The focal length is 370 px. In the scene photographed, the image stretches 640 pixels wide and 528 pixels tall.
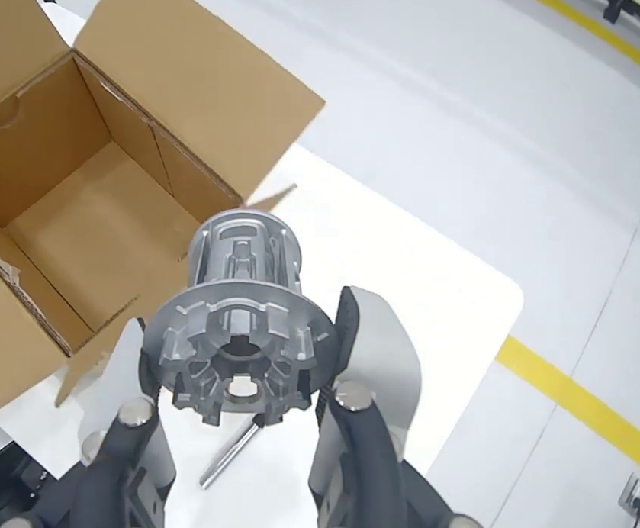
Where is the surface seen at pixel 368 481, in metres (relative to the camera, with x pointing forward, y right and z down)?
(0.068, 0.009, 0.042)

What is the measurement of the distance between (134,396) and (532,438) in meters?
1.356

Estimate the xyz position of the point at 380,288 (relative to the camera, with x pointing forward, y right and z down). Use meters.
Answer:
(0.550, 0.085, 0.041)

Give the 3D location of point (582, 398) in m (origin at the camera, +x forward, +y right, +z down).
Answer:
(1.217, 0.822, 0.429)

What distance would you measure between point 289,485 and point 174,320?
17.02 inches

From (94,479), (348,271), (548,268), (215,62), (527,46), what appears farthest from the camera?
(527,46)

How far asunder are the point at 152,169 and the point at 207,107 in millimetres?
176

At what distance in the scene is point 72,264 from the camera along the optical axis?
1.571ft

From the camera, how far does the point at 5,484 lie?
63.2cm

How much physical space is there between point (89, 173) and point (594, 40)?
2282 millimetres

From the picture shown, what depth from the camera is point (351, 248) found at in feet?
1.849

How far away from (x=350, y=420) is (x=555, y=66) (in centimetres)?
216.3

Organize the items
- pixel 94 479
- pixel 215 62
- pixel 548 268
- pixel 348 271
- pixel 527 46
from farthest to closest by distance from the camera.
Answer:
pixel 527 46
pixel 548 268
pixel 348 271
pixel 215 62
pixel 94 479

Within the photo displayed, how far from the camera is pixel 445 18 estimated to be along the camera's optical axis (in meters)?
1.773

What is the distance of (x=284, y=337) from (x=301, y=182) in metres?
0.510

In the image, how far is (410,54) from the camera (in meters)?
1.664

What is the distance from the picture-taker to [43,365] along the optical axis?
0.289 metres

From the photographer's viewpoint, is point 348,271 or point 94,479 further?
point 348,271

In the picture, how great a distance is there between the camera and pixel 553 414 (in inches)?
46.50

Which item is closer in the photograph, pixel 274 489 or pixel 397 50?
pixel 274 489

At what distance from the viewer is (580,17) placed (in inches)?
75.20

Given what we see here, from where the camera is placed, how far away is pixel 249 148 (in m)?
0.383

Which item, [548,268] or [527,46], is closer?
[548,268]
